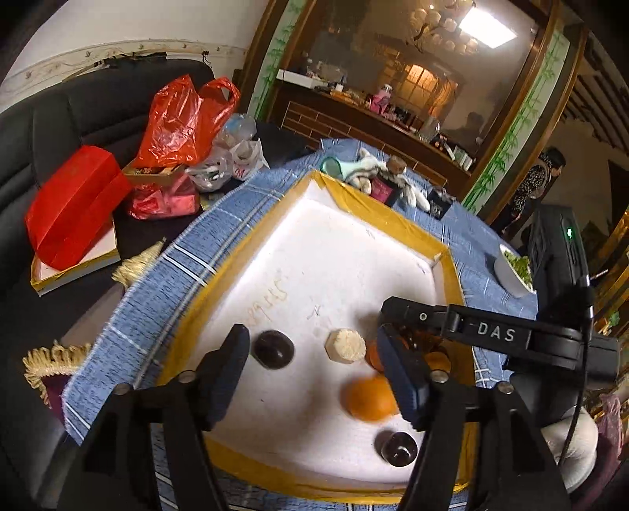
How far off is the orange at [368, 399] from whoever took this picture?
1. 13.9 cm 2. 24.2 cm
1
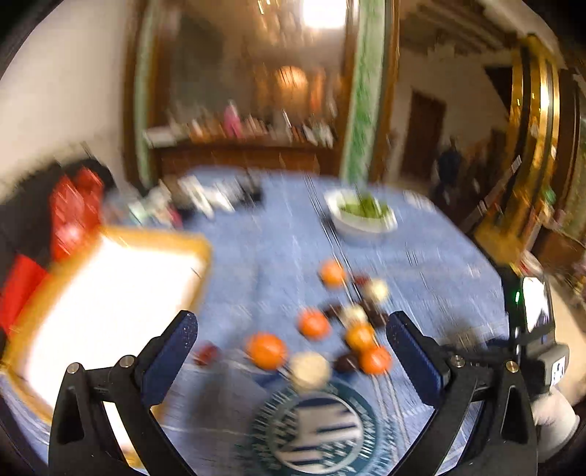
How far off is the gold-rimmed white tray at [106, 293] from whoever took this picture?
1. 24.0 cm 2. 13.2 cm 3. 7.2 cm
1
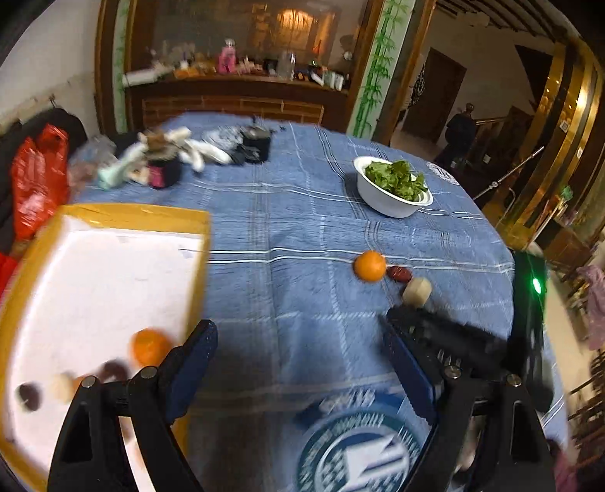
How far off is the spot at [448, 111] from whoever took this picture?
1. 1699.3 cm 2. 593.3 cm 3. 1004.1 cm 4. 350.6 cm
4
